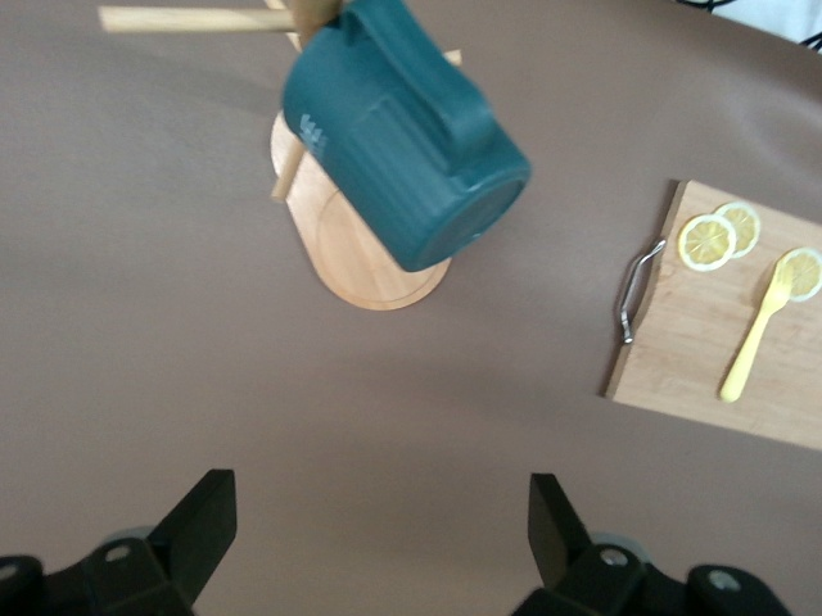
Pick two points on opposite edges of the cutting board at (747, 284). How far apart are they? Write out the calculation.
Real size ≈ 23.9 cm
Edges: (712, 424), (767, 207)
Apparent size = sqrt((767 - 712)^2 + (424 - 207)^2) = 224 px
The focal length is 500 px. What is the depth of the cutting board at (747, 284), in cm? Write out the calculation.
Distance from the camera = focal length * real size / apparent size = 500 * 23.9 / 224 = 53.3 cm
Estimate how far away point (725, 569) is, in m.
0.101
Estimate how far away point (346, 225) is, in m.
0.461
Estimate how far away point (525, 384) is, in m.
0.525
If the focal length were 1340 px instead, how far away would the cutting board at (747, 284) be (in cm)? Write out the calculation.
Distance from the camera = focal length * real size / apparent size = 1340 * 23.9 / 224 = 143.0 cm
